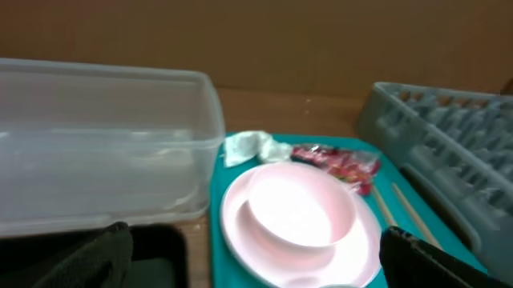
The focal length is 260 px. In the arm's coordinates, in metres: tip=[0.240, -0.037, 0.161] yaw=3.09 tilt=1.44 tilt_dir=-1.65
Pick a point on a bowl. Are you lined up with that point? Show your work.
Bowl: at (301, 205)
Where the gripper would land if lowered straight down: below the picture
Gap right in the picture ≈ 0.087 m
Gap up in the picture ≈ 0.172 m
Picture right, in the arm's axes = (cos(yaw), sin(yaw)) = (cos(3.09), sin(3.09)) = (-0.999, 0.052)
Picture up, in the arm's axes = (-sin(yaw), cos(yaw)) = (-0.052, -0.999)
Move = gap right × picture right + gap up × picture up = 0.087 × (-0.999, 0.052) + 0.172 × (-0.052, -0.999) = (-0.096, -0.167) m
Target = tip + move = (0.240, -0.037) + (-0.096, -0.167) = (0.144, -0.204) m
Distance to move = √((-0.096)² + (-0.167)²) = 0.193 m
Lined up (within 0.02 m)? 0.193 ≥ 0.02, so no
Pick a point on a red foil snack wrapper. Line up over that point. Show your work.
Red foil snack wrapper: at (353, 165)
Where the gripper would land if lowered straight down: below the picture
Gap right in the picture ≈ 0.170 m
Gap up in the picture ≈ 0.242 m
Picture right, in the arm's axes = (cos(yaw), sin(yaw)) = (cos(3.09), sin(3.09)) = (-0.999, 0.052)
Picture up, in the arm's axes = (-sin(yaw), cos(yaw)) = (-0.052, -0.999)
Move = gap right × picture right + gap up × picture up = 0.170 × (-0.999, 0.052) + 0.242 × (-0.052, -0.999) = (-0.182, -0.233) m
Target = tip + move = (0.240, -0.037) + (-0.182, -0.233) = (0.058, -0.270) m
Distance to move = √((-0.182)² + (-0.233)²) = 0.296 m
Lined up before moving (within 0.02 m)? 0.296 ≥ 0.02, so no
